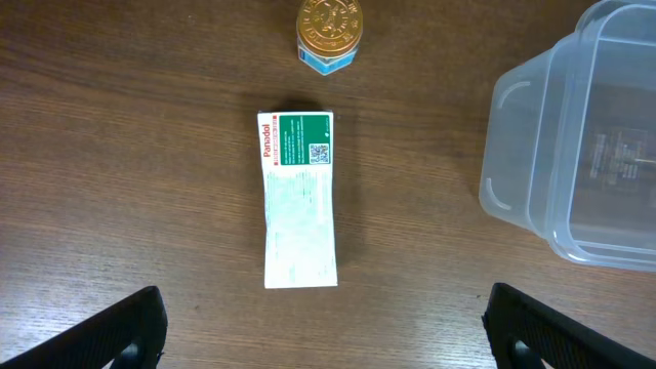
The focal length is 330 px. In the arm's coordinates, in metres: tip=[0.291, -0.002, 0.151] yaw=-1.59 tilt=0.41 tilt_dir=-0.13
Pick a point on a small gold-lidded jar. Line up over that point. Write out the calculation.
Small gold-lidded jar: at (329, 22)
Where the gripper would land: (318, 226)
Error right in the picture ≈ 0.005 m
Error up in the picture ≈ 0.127 m
Picture right, in the arm's axes = (cos(yaw), sin(yaw)) = (cos(-1.59), sin(-1.59)) = (-0.019, -1.000)
Picture up, in the arm's axes = (-sin(yaw), cos(yaw)) = (1.000, -0.019)
Move = error right × picture right + error up × picture up = 0.005 × (-0.019, -1.000) + 0.127 × (1.000, -0.019) = (0.127, -0.007) m
Target = tip + move = (0.291, -0.002) + (0.127, -0.007) = (0.418, -0.009) m
Distance to move = √(0.127² + (-0.007)²) = 0.127 m
Lined up before moving (within 0.02 m)? 0.127 ≥ 0.02, so no
